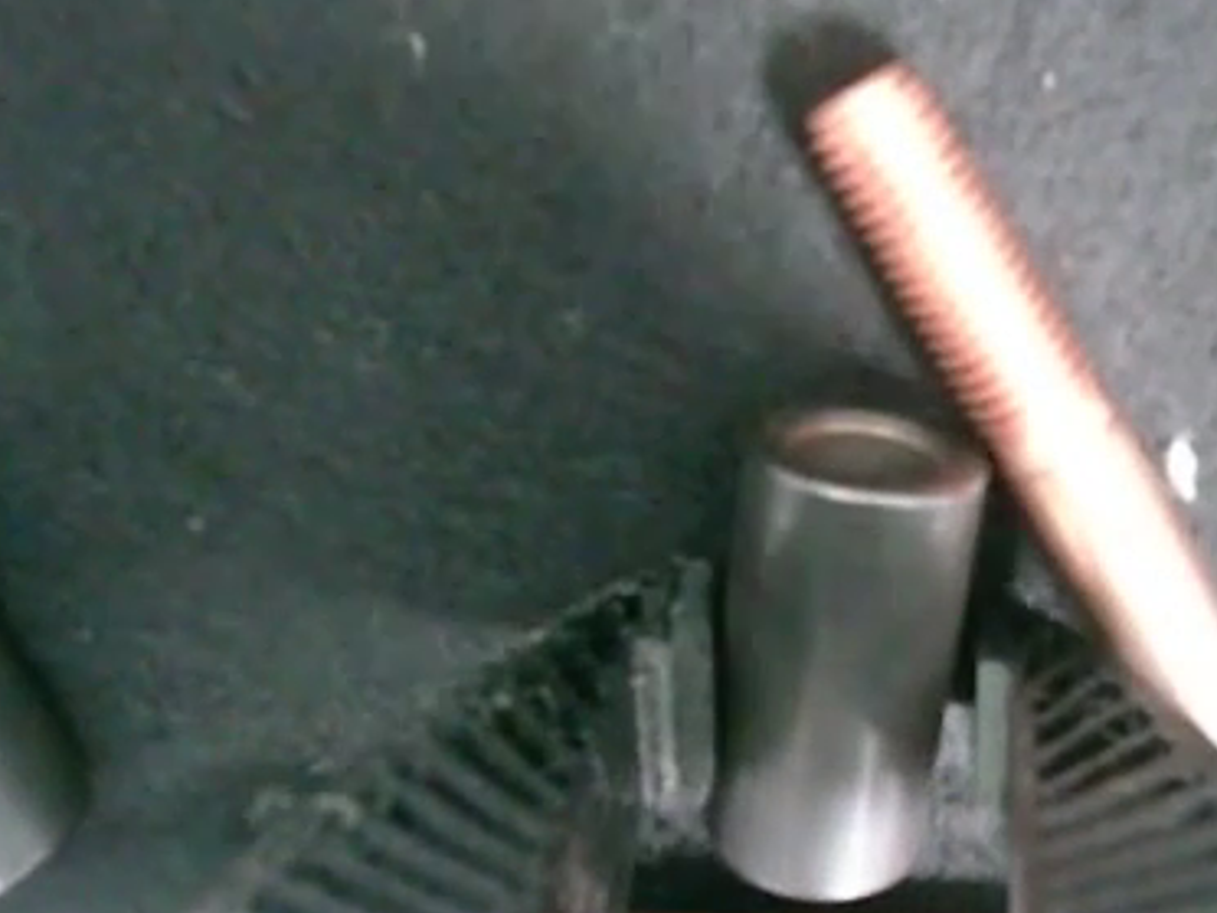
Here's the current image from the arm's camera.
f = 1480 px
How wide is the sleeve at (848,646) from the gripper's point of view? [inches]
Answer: Roughly 0.8 inches.
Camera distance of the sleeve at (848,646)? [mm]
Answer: Roughly 121 millimetres.
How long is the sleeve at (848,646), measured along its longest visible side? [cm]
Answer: Roughly 4.3 centimetres.
